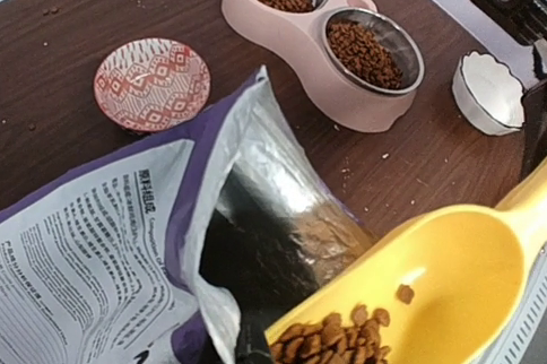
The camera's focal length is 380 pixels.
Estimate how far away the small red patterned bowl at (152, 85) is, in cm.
38.3
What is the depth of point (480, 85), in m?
0.473
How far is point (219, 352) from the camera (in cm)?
7.0
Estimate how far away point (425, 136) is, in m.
0.453
